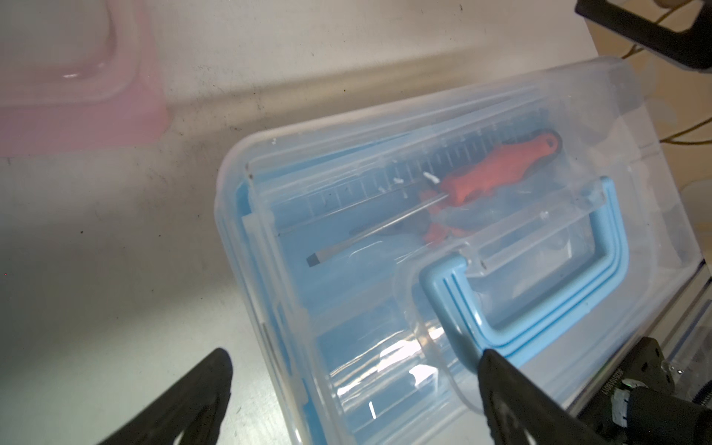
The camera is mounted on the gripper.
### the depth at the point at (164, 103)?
18.0 centimetres

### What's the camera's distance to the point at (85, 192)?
16.0 centimetres

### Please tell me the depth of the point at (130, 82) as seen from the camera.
11.8 centimetres

